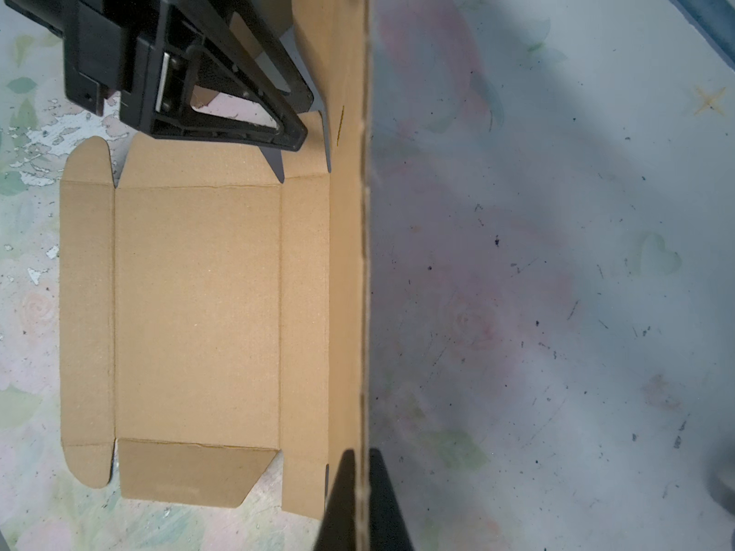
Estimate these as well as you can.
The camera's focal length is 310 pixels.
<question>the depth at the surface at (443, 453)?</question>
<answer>The surface at (443, 453) sits about 24.2 cm away.</answer>
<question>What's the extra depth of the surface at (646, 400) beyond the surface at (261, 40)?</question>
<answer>5.8 cm behind.</answer>
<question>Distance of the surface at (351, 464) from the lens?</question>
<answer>Somewhere near 8.4 cm.</answer>
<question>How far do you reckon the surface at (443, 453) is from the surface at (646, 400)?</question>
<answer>Looks like 16.5 cm.</answer>
